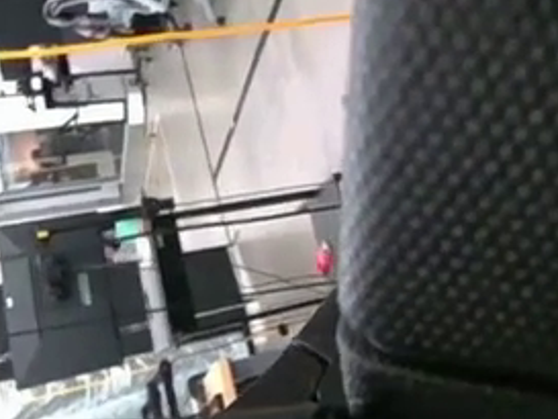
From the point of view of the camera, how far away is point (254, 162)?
14.424ft

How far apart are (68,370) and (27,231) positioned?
0.586 m

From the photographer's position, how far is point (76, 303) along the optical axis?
8.893 feet

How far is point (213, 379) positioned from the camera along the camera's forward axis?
104.03 inches

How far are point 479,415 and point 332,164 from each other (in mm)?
3291

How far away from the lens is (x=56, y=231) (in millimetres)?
2620

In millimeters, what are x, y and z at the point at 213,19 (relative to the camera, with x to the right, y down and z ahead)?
(-458, -1381, 4854)

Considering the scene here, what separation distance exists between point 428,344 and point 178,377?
3027 mm

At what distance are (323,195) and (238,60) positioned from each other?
1.596 meters

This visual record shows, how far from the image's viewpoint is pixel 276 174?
4066mm

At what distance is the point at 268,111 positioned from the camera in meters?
4.021

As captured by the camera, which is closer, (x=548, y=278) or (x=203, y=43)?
(x=548, y=278)

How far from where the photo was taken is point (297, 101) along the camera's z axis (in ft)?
11.809

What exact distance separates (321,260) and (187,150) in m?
2.920

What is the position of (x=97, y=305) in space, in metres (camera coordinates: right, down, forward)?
(-0.692, 0.369, 2.747)

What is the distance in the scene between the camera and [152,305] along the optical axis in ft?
9.189

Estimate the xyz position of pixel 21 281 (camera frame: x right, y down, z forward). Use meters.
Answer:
(-0.924, 0.256, 2.614)

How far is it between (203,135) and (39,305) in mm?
2911

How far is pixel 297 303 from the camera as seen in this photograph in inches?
125.96

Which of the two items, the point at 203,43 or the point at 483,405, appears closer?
the point at 483,405
